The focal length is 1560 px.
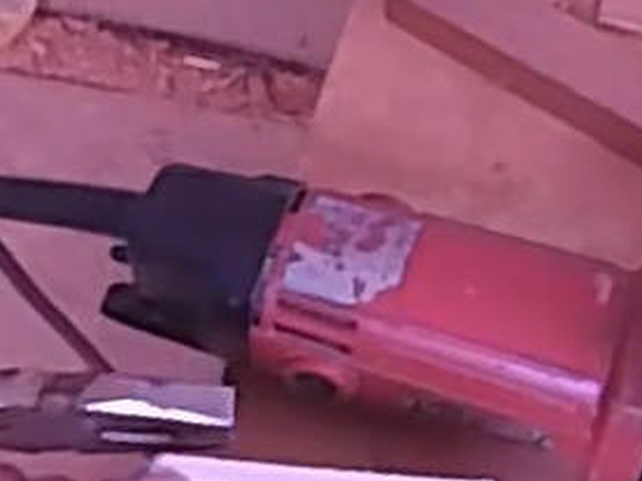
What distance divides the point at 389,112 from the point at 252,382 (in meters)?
0.13

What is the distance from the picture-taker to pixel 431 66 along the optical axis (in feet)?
1.92

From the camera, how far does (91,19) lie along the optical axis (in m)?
1.77

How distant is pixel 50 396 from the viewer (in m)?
0.42

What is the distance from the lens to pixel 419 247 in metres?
0.47

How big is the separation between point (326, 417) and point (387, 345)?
3.7 centimetres

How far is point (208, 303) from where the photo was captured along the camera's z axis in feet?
1.60

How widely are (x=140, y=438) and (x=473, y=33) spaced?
0.23 meters

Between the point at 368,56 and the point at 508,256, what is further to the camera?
the point at 368,56

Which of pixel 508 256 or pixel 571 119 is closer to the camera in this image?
pixel 508 256

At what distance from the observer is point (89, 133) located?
5.483ft

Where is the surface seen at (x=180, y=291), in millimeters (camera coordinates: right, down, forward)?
(-43, 16, 490)

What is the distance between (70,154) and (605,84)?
3.779 feet

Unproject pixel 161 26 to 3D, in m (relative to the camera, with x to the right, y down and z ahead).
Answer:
(-0.178, -0.240, 1.769)

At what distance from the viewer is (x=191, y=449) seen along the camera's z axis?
0.43 meters

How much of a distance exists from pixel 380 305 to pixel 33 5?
1.39 m

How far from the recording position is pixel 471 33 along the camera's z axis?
587 mm

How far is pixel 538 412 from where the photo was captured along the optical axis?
1.513ft

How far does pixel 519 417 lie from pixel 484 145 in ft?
0.45

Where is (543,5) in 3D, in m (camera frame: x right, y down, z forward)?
(0.086, -0.091, 0.599)
